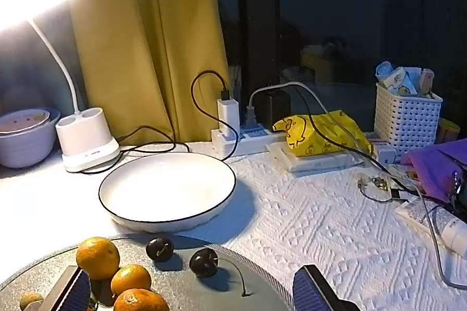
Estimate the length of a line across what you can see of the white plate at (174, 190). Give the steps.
Actual size ~ 17.4 cm
Edge pixels: (99, 200), (235, 184)
Size in pixels = sqrt((235 - 99)**2 + (200 - 184)**2) = 137 px
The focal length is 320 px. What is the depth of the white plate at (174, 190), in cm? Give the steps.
Depth = focal length * actual size / size in pixels = 320 * 17.4 / 137 = 40.6 cm
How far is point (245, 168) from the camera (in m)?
0.494
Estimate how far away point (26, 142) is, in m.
0.499
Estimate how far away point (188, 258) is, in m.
0.327
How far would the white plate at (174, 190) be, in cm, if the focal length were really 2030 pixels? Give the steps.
Depth = focal length * actual size / size in pixels = 2030 * 17.4 / 137 = 257.8 cm
